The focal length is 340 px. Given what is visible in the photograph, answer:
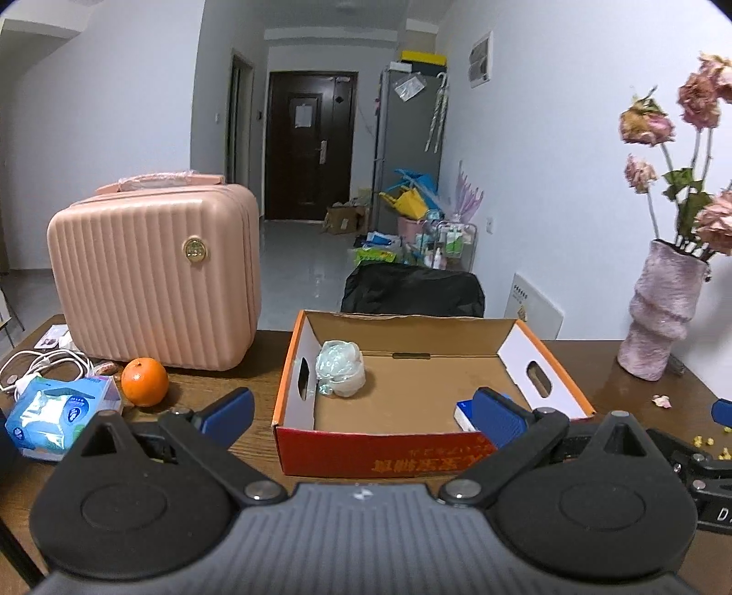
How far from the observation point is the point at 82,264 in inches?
12.91

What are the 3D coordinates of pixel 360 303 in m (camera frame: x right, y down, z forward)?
(-0.012, -0.010, 1.190)

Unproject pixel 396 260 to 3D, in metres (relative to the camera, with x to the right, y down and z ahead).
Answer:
(0.250, -0.355, 2.636)

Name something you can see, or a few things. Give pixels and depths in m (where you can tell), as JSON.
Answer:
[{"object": "blue tissue pack", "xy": [463, 408]}, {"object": "pink vase", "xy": [664, 315]}, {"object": "open cardboard box", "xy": [292, 365], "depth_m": 0.354}, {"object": "crumpled white plastic bag", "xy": [340, 369], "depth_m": 0.392}, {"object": "pink suitcase", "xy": [156, 278], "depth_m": 0.349}]

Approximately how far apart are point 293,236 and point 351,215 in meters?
0.744

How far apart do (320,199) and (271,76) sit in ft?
6.222

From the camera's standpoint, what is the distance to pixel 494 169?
164.6cm

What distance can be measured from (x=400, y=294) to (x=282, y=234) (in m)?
3.105

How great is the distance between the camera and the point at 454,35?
2.072 m

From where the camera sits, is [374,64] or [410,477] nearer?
[410,477]

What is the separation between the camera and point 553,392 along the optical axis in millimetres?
367

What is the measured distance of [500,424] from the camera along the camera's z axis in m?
0.111

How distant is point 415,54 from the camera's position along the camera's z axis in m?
2.383

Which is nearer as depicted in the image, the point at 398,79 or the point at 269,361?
the point at 269,361

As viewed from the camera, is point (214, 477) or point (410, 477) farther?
point (410, 477)

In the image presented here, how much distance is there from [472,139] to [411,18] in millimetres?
1973

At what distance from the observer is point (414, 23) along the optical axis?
8.461 ft

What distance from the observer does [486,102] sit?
5.496 ft
